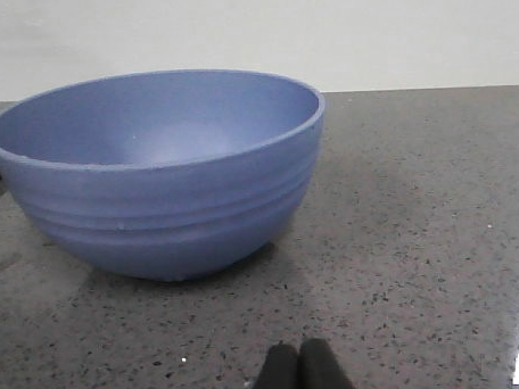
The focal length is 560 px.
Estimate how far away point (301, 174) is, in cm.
23.6
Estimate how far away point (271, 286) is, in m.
0.26
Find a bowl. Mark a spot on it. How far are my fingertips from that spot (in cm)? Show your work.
Where the fingertips would meet: pixel (304, 383), depth ≈ 11.7 cm
Bowl: pixel (155, 171), depth ≈ 19.2 cm
Ahead = object depth - fingertip depth = 19.2 - 11.7 = 7.5 cm
Right of the fingertips ≈ -5.1 cm
Down from the fingertips ≈ -5.3 cm
Straight-line distance = √(ahead² + right² + down²) = √(7.5² + (-5.1)² + (-5.3)²) = 10.5 cm
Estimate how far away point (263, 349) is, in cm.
21.7
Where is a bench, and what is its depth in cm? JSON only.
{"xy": [445, 257], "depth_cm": 27.3}
